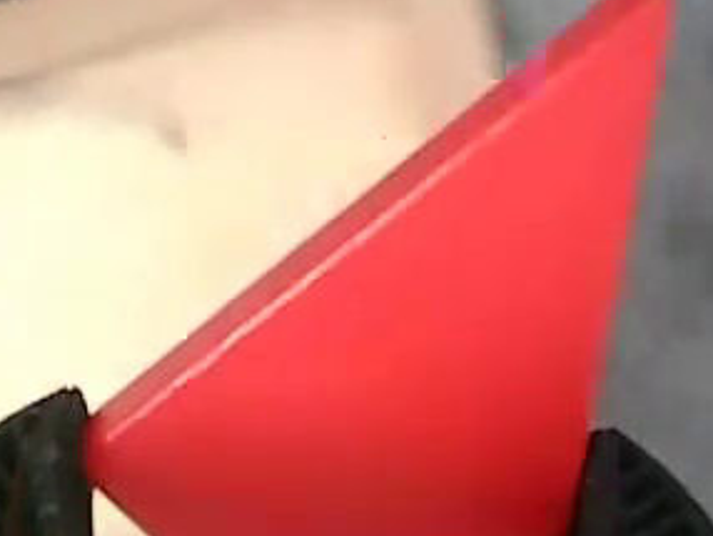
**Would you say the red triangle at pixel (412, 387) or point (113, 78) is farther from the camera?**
Point (113, 78)

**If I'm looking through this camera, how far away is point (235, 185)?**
0.166 metres

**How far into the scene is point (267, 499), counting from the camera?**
0.117 metres

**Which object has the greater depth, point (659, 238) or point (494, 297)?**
Point (659, 238)

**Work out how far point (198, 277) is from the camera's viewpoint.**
0.172 metres

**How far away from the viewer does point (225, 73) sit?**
0.159 metres

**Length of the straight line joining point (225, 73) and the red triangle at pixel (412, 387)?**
0.064 metres

